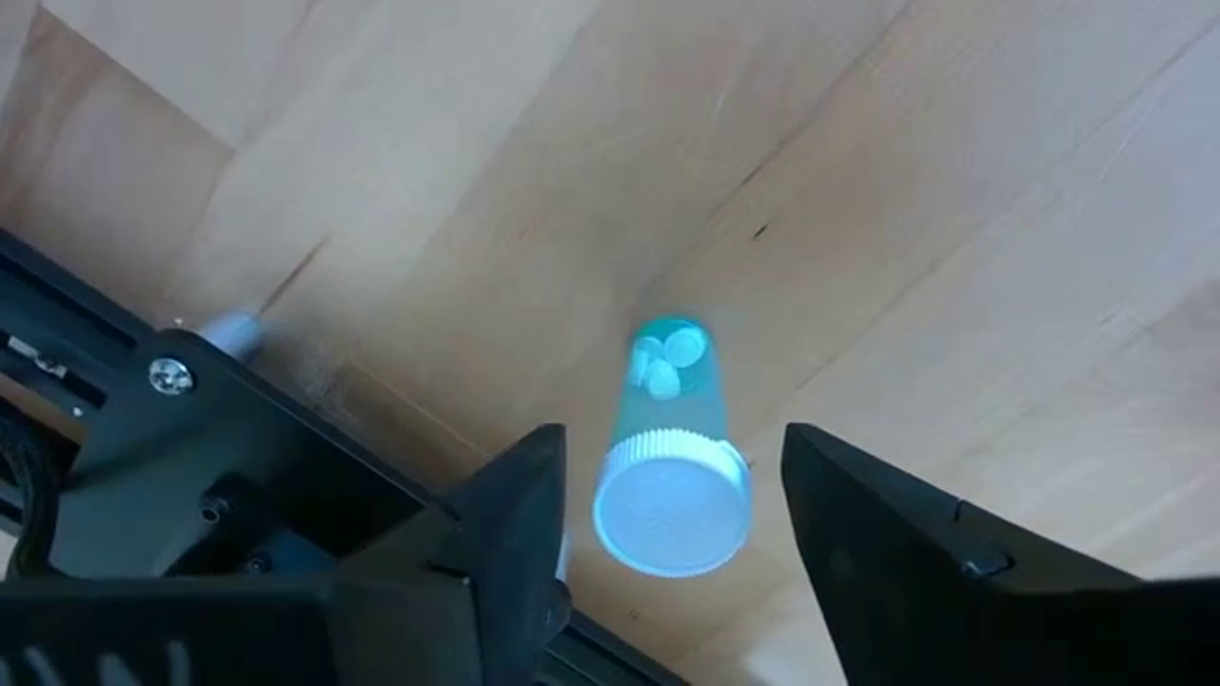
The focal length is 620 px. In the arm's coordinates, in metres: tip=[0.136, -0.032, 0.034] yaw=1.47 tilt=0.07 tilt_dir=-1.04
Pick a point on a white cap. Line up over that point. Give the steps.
White cap: pixel (671, 502)
Where the gripper would land: (672, 456)
Error right in the image ≈ -0.001 m
Error up in the image ≈ -0.003 m
Image right, in the arm's axes = (cos(yaw), sin(yaw)) = (cos(1.47), sin(1.47)) = (0.101, 0.995)
Image up, in the arm's axes = (-sin(yaw), cos(yaw)) = (-0.995, 0.101)
Move = error right · image right + error up · image up = -0.001 · (0.101, 0.995) + (-0.003) · (-0.995, 0.101) = (0.003, -0.001) m
New position = tip + move = (0.136, -0.032) + (0.003, -0.001) = (0.139, -0.033) m
Distance to move = √(0.003² + (-0.001)²) = 0.003 m
Lined up already (within 0.02 m)? 0.003 < 0.02, so yes
